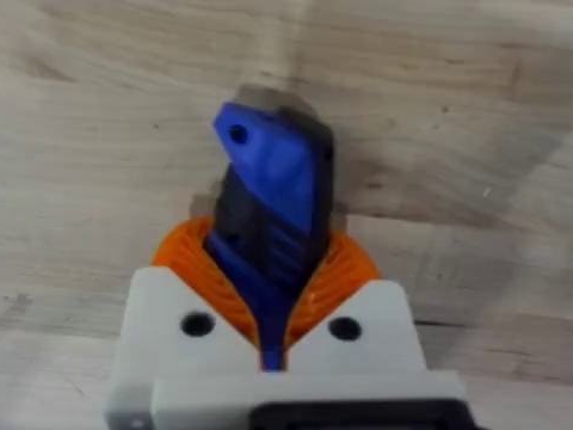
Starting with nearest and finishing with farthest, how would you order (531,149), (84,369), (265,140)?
(265,140)
(531,149)
(84,369)

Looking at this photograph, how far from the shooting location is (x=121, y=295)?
217mm

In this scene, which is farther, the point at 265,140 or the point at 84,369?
the point at 84,369

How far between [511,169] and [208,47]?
135 mm

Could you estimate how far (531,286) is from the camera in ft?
0.72

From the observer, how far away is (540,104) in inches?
7.01

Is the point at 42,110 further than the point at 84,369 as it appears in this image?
No

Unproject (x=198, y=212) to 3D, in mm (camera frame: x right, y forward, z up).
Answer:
(-40, 194, 1)

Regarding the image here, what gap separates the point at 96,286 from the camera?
21.4 cm

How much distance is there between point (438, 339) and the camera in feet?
0.79

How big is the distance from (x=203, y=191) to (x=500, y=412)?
225mm

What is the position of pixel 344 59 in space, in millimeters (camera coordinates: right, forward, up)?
(22, 167, 59)

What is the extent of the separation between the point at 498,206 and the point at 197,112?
0.14 meters

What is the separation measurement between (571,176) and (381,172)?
0.08 meters

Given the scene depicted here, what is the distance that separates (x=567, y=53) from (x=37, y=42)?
200 mm

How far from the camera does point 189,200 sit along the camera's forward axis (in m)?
0.19

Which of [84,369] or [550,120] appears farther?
[84,369]

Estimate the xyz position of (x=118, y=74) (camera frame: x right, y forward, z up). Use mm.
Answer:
(-66, 166, 55)

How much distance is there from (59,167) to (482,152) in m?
0.18

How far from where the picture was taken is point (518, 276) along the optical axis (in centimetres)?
21.8

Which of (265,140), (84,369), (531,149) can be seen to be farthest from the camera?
(84,369)

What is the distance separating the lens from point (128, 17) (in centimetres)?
15.8

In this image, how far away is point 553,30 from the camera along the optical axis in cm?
16.6
